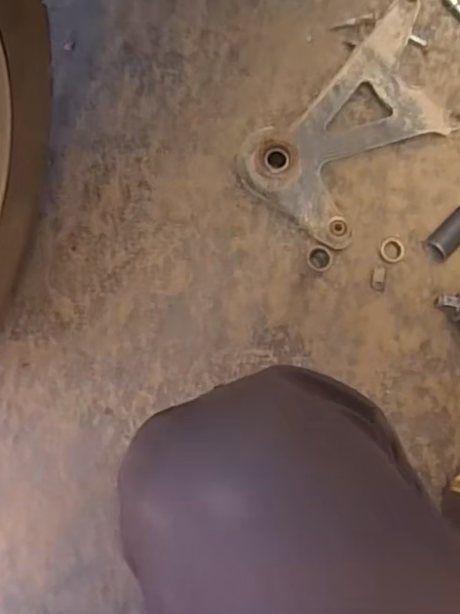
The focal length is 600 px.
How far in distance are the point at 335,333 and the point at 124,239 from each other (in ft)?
0.767

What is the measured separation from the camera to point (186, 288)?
0.608 meters

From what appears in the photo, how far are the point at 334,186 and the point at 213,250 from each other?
150mm

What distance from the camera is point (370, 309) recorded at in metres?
0.630

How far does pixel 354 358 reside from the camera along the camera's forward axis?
2.027 feet

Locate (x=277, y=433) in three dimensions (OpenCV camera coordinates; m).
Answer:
(0.024, 0.064, 0.301)

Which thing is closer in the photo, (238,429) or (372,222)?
(238,429)

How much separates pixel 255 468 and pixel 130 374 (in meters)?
0.320

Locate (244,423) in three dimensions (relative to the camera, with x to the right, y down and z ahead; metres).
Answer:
(0.007, 0.058, 0.300)

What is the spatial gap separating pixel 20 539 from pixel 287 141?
459 mm

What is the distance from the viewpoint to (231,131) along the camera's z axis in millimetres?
647

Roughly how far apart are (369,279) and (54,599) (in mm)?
440

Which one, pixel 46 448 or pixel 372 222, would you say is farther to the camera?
pixel 372 222

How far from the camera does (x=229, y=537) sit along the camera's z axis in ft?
0.897

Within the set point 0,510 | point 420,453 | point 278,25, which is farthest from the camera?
point 278,25

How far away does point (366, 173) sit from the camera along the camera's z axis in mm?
654

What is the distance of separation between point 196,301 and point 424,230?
0.849 ft

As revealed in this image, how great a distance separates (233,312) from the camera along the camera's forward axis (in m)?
0.610

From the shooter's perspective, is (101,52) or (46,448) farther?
(101,52)

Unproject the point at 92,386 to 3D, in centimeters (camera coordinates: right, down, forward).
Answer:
(-13.3, 7.7, 58.0)

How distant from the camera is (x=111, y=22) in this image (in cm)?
64.9

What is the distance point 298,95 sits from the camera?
2.182 ft

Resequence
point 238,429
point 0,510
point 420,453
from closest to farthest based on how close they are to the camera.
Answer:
point 238,429, point 0,510, point 420,453
